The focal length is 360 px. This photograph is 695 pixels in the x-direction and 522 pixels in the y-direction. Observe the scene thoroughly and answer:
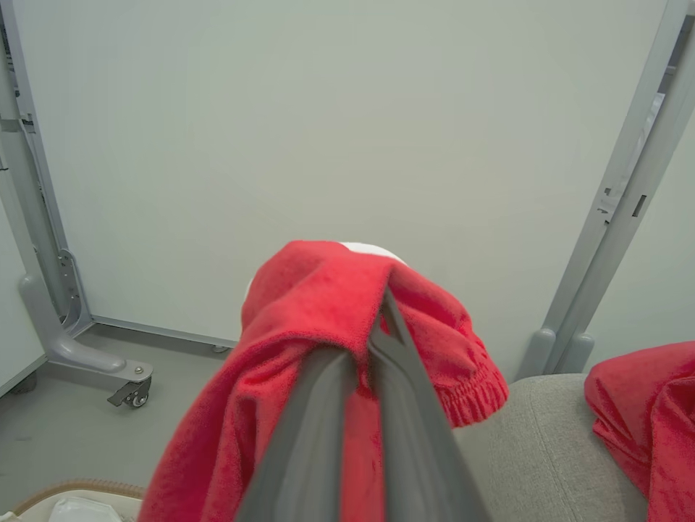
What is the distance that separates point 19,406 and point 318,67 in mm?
846

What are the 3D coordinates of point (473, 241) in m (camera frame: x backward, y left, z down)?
(-0.607, -0.215, -0.034)

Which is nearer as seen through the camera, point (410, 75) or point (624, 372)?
point (624, 372)

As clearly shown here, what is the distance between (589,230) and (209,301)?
722 mm

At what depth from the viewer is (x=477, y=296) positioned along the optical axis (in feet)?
2.13

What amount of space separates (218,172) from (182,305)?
314 millimetres

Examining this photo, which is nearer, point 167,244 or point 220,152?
point 220,152

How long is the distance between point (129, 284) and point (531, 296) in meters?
0.81

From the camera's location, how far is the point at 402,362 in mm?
78

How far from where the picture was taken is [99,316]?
0.81m

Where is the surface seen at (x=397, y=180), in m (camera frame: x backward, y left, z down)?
(-0.582, -0.083, -0.133)

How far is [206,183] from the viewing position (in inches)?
24.89

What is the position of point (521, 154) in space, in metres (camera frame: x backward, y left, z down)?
(-0.540, -0.267, -0.163)

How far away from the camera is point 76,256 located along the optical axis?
2.441 ft

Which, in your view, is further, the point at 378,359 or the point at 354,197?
the point at 354,197

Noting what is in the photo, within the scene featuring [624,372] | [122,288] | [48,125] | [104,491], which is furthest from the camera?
[122,288]

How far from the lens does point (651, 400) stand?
254mm

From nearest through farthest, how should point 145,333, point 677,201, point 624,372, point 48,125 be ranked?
point 624,372 < point 677,201 < point 48,125 < point 145,333

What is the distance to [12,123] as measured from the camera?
22.88 inches

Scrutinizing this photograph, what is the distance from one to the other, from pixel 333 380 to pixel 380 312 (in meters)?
0.03

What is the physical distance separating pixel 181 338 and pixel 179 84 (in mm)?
532

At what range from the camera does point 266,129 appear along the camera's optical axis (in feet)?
1.89

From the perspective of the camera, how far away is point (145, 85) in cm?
56.9
